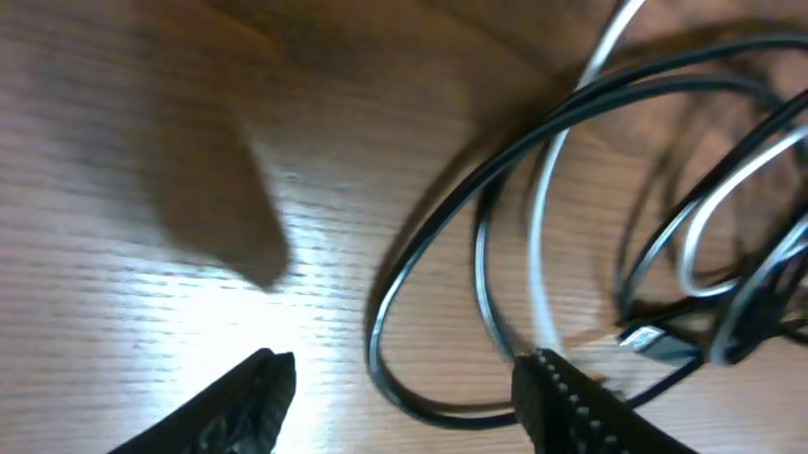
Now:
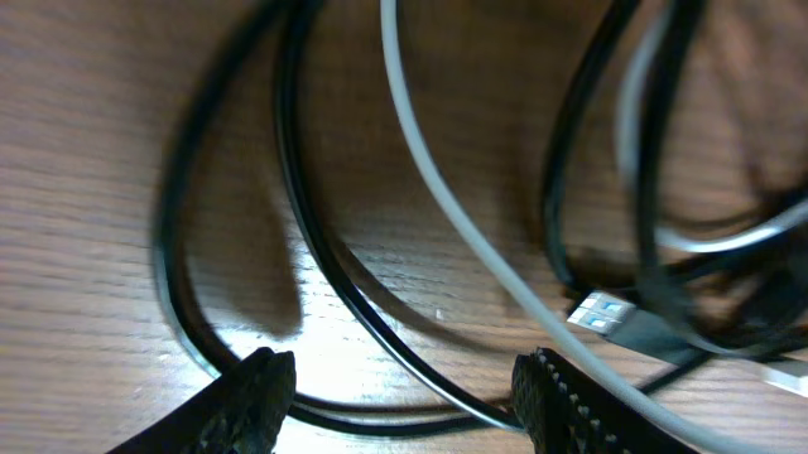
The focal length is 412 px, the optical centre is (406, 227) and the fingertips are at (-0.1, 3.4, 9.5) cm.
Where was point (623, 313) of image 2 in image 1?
[655, 337]
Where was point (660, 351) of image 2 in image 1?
[669, 359]
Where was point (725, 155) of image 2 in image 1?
[726, 234]
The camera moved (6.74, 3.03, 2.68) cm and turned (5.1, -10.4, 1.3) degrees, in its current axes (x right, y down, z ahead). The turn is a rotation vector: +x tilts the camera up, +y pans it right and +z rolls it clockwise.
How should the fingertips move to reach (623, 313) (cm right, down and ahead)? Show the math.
Match in image 1: (655, 337)
Lens distortion: small
With the camera's turn undone = (655, 337) rotated by (-5.1, 10.4, -1.3) degrees = (785, 389)
Disparity in x = 785 − 623 = 162 px
Pixels from centre = 785 − 406 = 379 px
Depth = (focal length × move right − pixels from centre × move ahead) / disparity = (412 × 6.74 − 379 × 2.68) / 162 = (2776.88 − 1015.72) / 162 = 1761.16 / 162 = 10.9 cm
Right of the camera = (x − centre x) × depth / focal length = (623 − 406) × 10.9 / 412 = 5.7 cm
Down from the camera = (y − centre y) × depth / focal length = (313 − 227) × 10.9 / 412 = 2.3 cm
Offset = (right, down, depth) − fingertips = (5.7, 2.3, 10.9) − (-0.1, 3.4, 9.5) = (5.8, -1.1, 1.4) cm
Would the fingertips close on that exact spot? no
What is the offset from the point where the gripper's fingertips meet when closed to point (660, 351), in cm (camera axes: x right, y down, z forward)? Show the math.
Match in image 1: (669, 359)
Lens distortion: small
With the camera's turn undone = (669, 359) rotated by (-5.1, 10.4, -1.3) degrees = (807, 417)
Disparity in x = 807 − 660 = 147 px
Pixels from centre = 807 − 406 = 401 px
Depth = (focal length × move right − pixels from centre × move ahead) / disparity = (412 × 6.74 − 401 × 2.68) / 147 = (2776.88 − 1074.68) / 147 = 1702.2 / 147 = 11.6 cm
Right of the camera = (x − centre x) × depth / focal length = (660 − 406) × 11.6 / 412 = 7.2 cm
Down from the camera = (y − centre y) × depth / focal length = (351 − 227) × 11.6 / 412 = 3.5 cm
Offset = (right, down, depth) − fingertips = (7.2, 3.5, 11.6) − (-0.1, 3.4, 9.5) = (7.3, 0.1, 2.1) cm
Would the fingertips close on that exact spot? no
